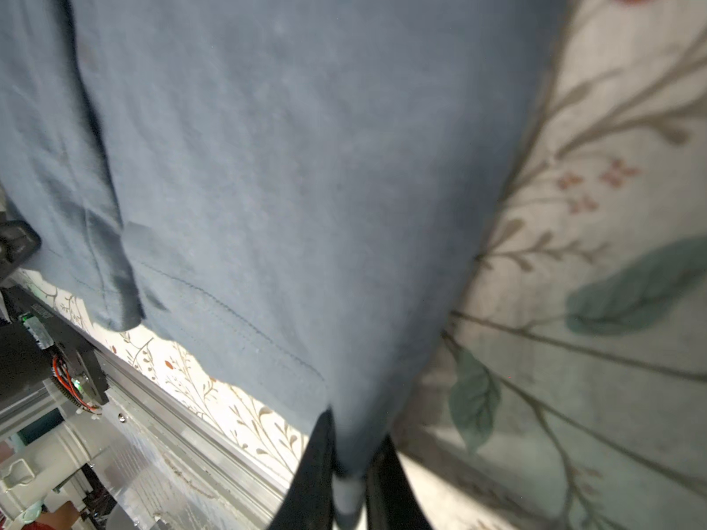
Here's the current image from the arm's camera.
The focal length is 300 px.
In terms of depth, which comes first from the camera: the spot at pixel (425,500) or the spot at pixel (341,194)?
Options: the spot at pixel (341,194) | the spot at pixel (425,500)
the spot at pixel (341,194)
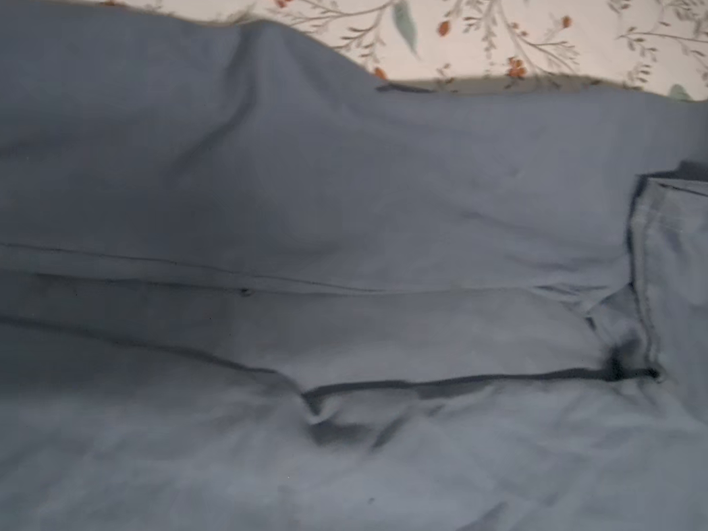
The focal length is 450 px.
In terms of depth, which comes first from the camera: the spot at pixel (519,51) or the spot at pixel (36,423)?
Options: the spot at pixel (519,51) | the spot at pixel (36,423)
the spot at pixel (36,423)
